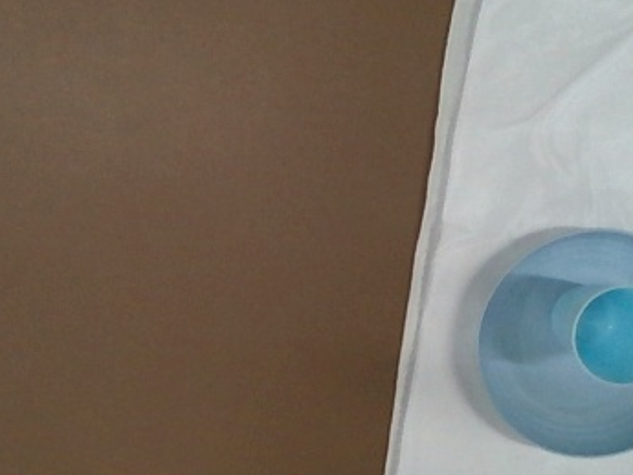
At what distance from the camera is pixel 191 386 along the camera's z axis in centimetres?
62.8

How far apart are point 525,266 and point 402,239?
10.7 cm

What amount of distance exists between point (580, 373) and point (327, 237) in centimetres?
24.9

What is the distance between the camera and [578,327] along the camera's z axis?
61.5cm

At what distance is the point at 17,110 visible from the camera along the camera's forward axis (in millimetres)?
606

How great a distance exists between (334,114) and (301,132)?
0.032m

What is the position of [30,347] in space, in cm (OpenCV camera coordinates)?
(-25.8, 9.9, 62.3)

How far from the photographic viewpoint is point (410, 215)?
619mm

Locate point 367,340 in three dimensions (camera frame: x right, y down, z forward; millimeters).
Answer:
(44, 91, 627)

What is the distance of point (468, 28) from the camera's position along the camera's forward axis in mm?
605

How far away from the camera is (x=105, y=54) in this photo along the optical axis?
604mm

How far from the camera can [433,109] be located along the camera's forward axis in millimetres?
611

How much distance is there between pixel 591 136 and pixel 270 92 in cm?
27.3

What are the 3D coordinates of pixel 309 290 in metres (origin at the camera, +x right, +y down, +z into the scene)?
(-0.007, 0.047, 0.623)

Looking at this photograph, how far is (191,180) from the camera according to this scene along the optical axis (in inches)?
24.16

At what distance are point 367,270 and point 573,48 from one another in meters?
0.252

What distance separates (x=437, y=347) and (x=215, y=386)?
199mm

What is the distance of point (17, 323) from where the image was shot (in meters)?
0.621
